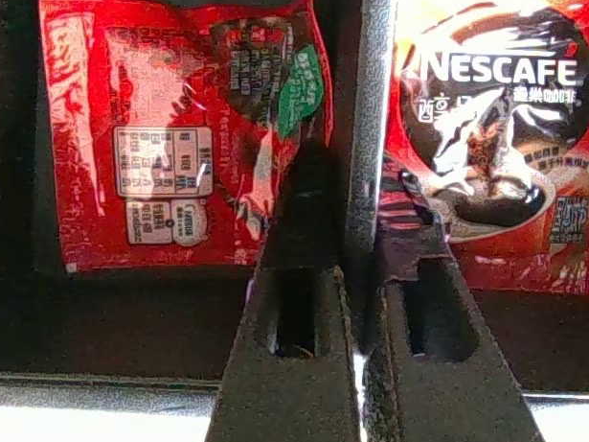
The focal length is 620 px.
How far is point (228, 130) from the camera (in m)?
0.167
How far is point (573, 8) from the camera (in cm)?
16.2
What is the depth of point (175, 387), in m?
0.126
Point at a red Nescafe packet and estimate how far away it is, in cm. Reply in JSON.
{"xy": [188, 88], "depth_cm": 16.5}
